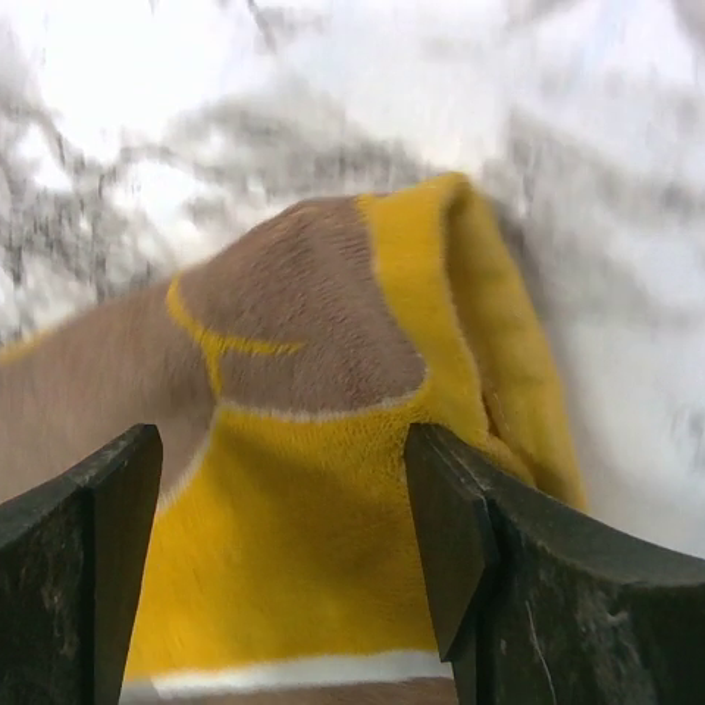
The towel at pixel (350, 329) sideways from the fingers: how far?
1.5 cm to the right, approximately.
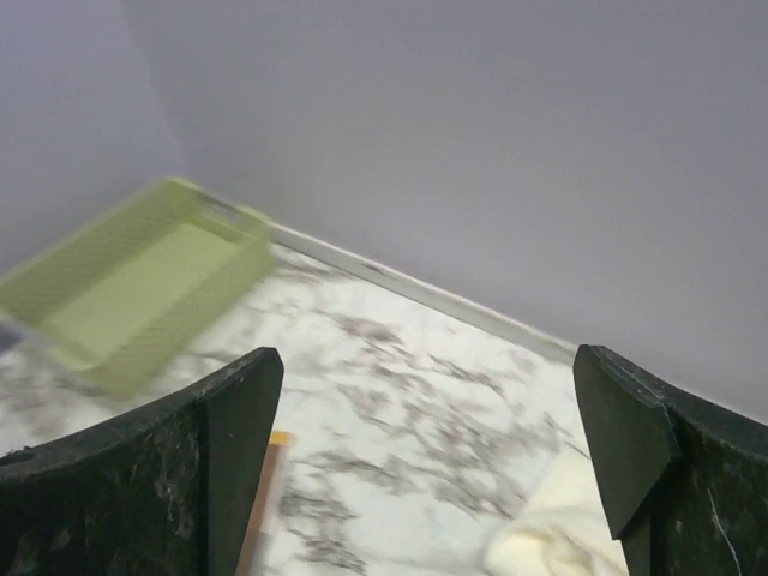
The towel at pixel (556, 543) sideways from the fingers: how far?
11.0 cm to the right, approximately.
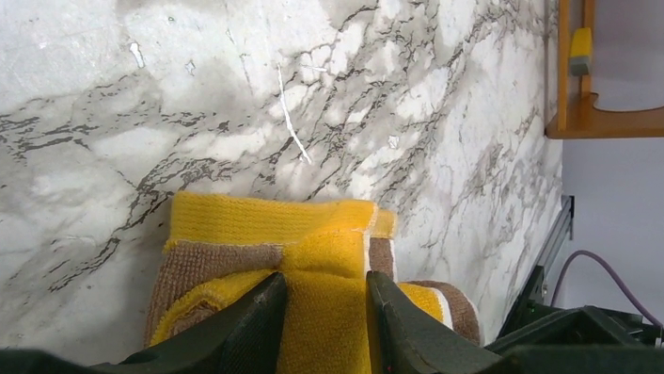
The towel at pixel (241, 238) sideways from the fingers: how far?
2.7 cm to the left, approximately.
